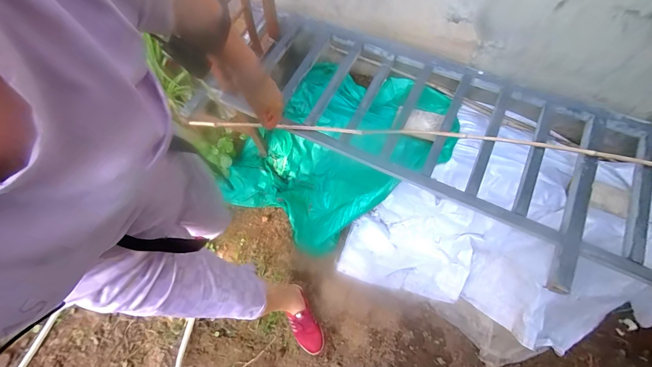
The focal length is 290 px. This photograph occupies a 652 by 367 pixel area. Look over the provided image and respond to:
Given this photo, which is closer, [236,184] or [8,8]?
[8,8]

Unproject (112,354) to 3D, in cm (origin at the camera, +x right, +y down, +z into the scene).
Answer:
(-79.4, 63.5, 107.9)

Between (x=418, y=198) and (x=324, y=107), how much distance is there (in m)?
0.494

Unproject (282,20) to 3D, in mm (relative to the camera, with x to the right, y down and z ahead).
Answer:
(-171, -642, 1141)

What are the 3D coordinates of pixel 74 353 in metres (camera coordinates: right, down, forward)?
(-0.952, 0.641, 1.095)

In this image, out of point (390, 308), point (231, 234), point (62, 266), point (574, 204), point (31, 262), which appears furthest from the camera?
point (231, 234)

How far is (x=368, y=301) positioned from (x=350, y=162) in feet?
1.854

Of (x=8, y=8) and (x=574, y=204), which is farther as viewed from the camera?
(x=574, y=204)

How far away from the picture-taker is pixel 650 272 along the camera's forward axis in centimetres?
71.6

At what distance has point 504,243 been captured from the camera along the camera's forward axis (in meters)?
1.006

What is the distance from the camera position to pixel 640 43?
30.36 inches

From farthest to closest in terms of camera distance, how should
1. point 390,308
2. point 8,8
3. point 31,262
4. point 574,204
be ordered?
point 390,308, point 574,204, point 31,262, point 8,8

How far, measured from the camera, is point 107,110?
0.214 meters

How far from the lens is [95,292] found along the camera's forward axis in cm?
47.2

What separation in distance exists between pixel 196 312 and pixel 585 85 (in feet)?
4.154

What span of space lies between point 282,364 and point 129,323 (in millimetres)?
616

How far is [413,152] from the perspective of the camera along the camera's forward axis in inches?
44.63

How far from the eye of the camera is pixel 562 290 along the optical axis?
2.324 ft

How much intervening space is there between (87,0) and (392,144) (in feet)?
3.134

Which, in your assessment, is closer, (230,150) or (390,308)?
(390,308)

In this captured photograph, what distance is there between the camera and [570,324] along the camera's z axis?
1004 millimetres

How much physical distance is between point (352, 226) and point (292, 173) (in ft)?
1.173

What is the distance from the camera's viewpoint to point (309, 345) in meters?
1.059
